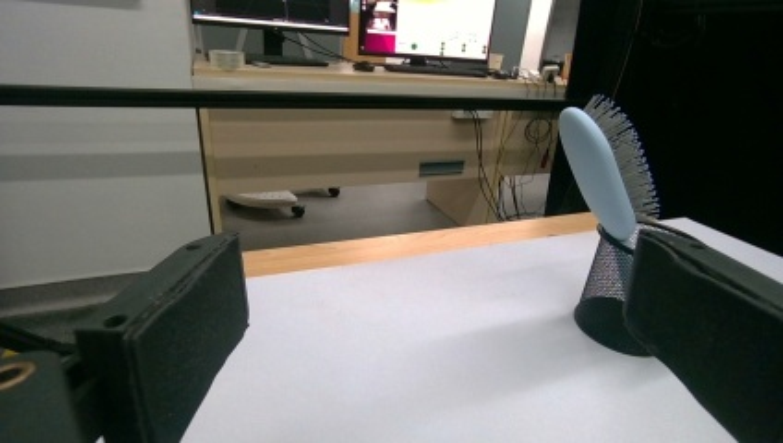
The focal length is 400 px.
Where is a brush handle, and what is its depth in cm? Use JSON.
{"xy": [586, 143], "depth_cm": 28.7}
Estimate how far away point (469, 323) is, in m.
0.377
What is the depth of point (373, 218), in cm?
204.3
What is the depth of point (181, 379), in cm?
6.6
